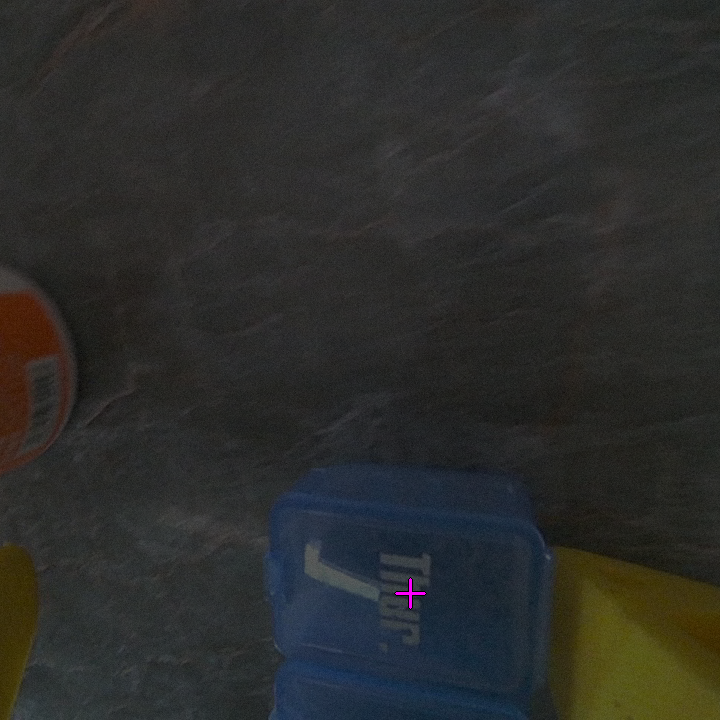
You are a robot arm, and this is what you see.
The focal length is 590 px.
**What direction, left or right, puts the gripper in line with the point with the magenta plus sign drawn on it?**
right

